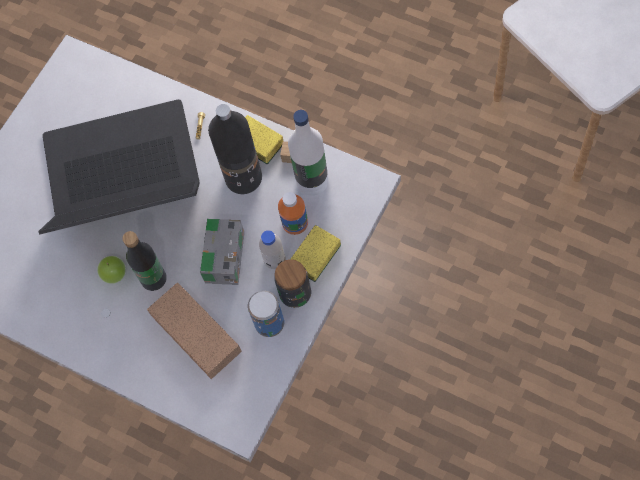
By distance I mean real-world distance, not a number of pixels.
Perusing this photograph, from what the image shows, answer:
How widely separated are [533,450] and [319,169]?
1218mm

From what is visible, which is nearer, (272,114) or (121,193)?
(121,193)

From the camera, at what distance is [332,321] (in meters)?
3.339

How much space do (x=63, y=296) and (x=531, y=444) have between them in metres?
1.447

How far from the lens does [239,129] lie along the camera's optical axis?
230.5cm

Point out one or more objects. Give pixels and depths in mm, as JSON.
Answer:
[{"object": "bottle", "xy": [235, 150], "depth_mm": 2336}]

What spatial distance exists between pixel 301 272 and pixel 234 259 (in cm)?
17.1

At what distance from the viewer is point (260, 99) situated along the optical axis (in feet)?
12.038

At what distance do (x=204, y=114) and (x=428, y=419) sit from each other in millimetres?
1176

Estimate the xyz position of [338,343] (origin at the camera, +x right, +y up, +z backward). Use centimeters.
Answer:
(5.6, -31.4, -331.0)

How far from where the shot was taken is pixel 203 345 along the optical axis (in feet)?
7.687

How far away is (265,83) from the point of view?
12.114ft

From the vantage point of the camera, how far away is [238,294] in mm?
2432

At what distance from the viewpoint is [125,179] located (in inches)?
100.51

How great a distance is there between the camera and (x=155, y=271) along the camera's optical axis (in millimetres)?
2375

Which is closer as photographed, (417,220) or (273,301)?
(273,301)

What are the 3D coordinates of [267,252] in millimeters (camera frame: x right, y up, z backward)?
(-114, -27, -2367)
